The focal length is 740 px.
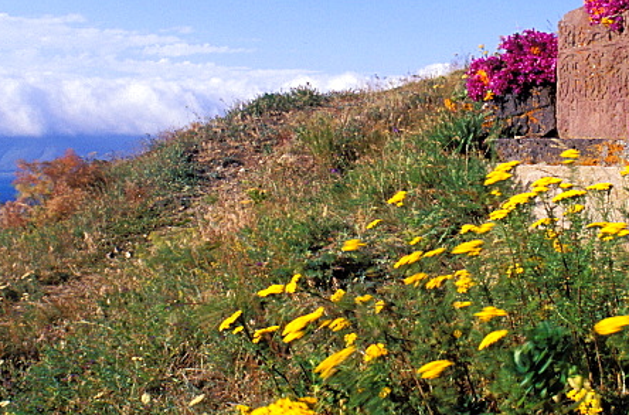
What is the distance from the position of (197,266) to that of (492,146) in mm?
2880

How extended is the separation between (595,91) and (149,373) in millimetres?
4189

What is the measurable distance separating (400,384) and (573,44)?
14.8ft

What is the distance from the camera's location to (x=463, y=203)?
5.84 m

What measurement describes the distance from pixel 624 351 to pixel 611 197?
2941 mm

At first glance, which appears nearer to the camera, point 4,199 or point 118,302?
point 118,302

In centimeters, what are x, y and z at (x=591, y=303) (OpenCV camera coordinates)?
(104, 36, 265)

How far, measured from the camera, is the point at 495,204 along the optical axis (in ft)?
19.1

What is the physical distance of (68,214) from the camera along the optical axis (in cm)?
1057

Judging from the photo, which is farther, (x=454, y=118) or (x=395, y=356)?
(x=454, y=118)

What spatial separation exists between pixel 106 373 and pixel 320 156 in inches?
188

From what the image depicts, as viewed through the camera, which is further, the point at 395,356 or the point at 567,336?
the point at 395,356

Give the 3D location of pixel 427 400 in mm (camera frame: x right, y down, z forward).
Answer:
(408, 689, 2626)

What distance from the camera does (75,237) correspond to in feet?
31.1

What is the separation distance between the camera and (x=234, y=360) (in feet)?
15.1

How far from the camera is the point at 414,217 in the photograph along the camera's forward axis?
6081mm

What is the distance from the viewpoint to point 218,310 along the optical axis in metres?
5.34

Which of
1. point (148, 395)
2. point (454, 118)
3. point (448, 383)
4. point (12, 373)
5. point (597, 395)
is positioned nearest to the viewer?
point (597, 395)

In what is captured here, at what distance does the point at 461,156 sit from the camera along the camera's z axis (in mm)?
7176

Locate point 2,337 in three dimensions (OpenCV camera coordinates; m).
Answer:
(-2.46, 1.05, 6.50)

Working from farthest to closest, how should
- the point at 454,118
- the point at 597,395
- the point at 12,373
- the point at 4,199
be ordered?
the point at 4,199
the point at 454,118
the point at 12,373
the point at 597,395

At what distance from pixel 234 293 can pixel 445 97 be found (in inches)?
219

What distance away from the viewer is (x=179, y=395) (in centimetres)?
449
